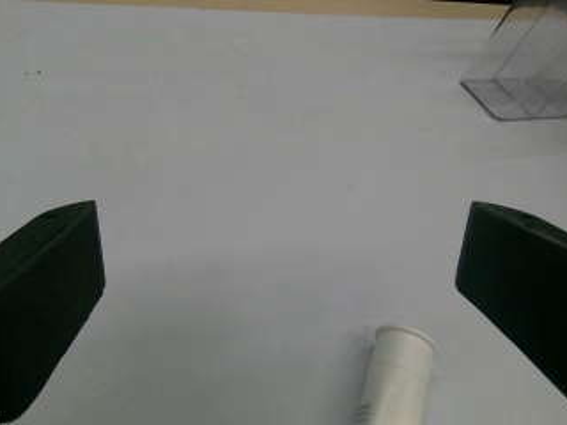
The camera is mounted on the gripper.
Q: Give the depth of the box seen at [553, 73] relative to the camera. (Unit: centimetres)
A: 32.8 centimetres.
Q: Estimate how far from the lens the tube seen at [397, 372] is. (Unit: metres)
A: 0.158 metres.
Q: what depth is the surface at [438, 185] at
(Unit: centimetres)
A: 27.4 centimetres.
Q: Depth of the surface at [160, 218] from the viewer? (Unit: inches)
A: 8.0 inches.
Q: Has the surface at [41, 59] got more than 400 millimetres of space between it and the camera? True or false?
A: False.
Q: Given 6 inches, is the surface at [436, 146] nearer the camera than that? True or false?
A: False.
